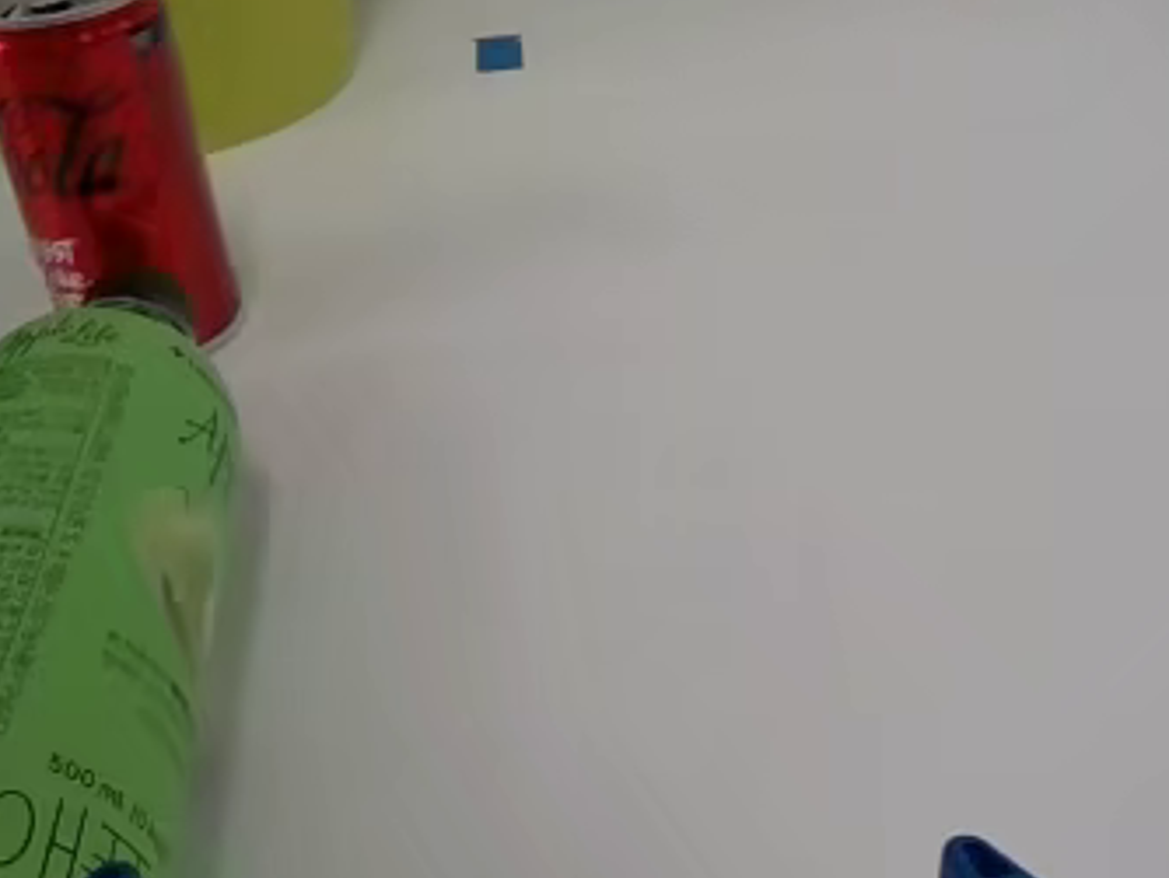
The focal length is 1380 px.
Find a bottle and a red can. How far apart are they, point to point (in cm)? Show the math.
Bottle: at (5, 666), depth: about 21.5 cm
Red can: at (99, 145), depth: about 34.8 cm
Difference across the image: about 11.9 cm
Depth difference = 34.8 - 21.5 = 13.3 cm
Straight-line distance = sqrt(difference across the image^2 + depth difference^2) = sqrt(11.9^2 + 13.3^2) = 17.8 cm
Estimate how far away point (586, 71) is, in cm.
54.1
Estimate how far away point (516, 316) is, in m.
0.402
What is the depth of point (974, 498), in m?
0.322
